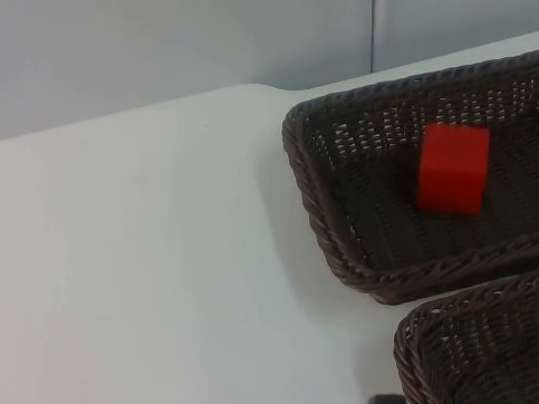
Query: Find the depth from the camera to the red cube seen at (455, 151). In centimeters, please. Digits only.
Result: 51.8
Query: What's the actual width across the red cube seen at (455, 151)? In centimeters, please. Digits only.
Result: 4.9
